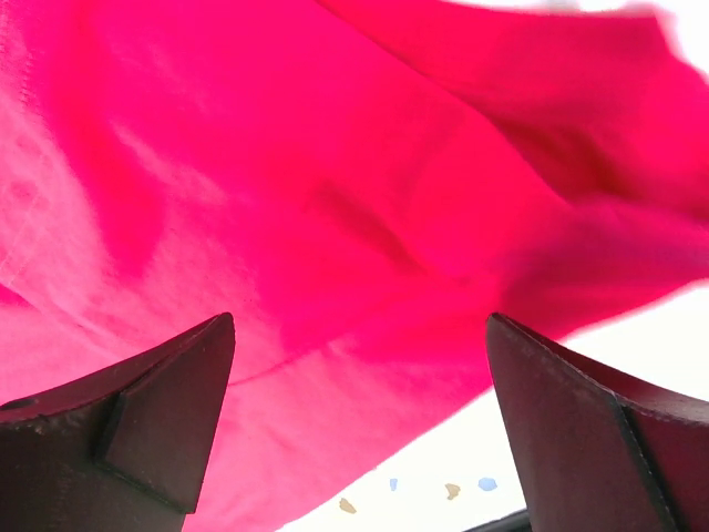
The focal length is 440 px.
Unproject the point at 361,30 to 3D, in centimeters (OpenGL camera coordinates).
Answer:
(-0.1, 6.8, -12.2)

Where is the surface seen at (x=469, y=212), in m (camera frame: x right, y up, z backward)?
(0.035, 0.020, -0.146)

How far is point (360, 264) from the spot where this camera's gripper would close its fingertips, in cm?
2.7

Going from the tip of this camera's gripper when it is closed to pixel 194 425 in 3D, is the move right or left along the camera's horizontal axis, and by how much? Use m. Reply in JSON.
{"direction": "left", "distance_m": 0.043}

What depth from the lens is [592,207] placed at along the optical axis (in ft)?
0.451

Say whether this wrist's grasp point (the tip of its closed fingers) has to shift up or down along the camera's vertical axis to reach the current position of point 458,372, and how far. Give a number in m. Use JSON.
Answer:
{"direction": "down", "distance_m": 0.024}

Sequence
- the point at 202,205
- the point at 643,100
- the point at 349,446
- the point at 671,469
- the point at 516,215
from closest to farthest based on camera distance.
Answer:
the point at 671,469 < the point at 643,100 < the point at 516,215 < the point at 202,205 < the point at 349,446

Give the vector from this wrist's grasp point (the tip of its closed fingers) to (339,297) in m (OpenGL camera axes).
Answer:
(-0.008, 0.008, -0.026)

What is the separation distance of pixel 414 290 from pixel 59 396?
11.7 cm

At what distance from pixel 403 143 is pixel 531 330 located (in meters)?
0.069

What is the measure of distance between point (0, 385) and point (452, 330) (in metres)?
0.267

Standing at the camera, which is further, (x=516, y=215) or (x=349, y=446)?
(x=349, y=446)

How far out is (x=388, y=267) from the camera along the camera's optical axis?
0.539 feet

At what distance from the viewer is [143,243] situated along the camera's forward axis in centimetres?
18.0

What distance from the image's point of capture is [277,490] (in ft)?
0.895

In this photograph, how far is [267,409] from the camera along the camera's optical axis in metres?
0.228

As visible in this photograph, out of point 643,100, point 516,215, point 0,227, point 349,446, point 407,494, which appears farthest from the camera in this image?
point 407,494

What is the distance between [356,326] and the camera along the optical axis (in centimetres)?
18.2

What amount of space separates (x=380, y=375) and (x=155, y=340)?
0.109m

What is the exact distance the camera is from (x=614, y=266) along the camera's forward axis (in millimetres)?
145

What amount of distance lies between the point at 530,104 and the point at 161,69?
11.6 cm

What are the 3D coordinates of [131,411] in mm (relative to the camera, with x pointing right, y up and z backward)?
(-45, -27, -83)

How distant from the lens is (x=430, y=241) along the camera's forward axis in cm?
15.4

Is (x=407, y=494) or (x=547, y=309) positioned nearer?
(x=547, y=309)

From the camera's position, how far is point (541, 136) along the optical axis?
0.432 ft

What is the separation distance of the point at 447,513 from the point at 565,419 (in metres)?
0.206

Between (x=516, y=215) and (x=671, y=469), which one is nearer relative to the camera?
(x=671, y=469)
